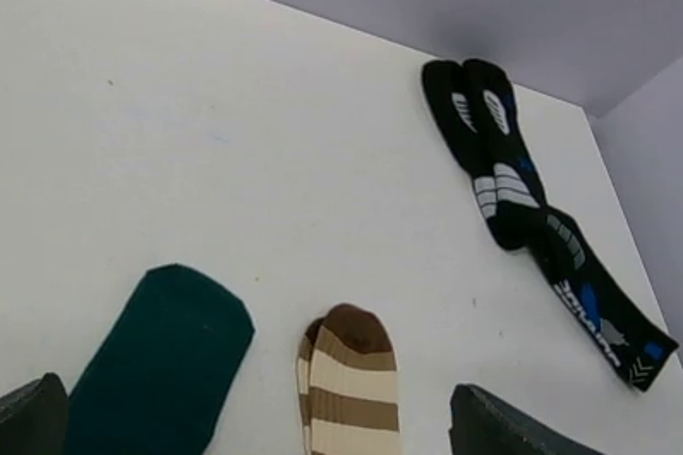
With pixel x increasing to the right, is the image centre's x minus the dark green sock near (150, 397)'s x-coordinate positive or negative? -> positive
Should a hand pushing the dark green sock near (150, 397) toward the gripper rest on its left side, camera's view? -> yes
